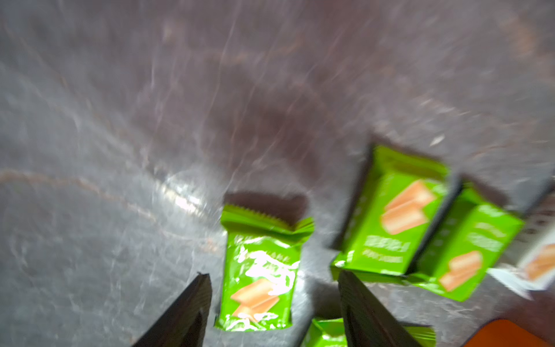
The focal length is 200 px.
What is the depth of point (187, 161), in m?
0.11
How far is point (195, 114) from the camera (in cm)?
9.9
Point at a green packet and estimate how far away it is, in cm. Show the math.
Location: (260, 270)
Edges: (247, 332), (268, 215)
Apparent size = √((268 - 247)² + (332 - 215)²) = 119 px
Actual size ≈ 7.3 cm
Distance = focal length × actual size / apparent size = 200 × 7.3 / 119 = 12.3 cm
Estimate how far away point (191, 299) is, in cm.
7.5
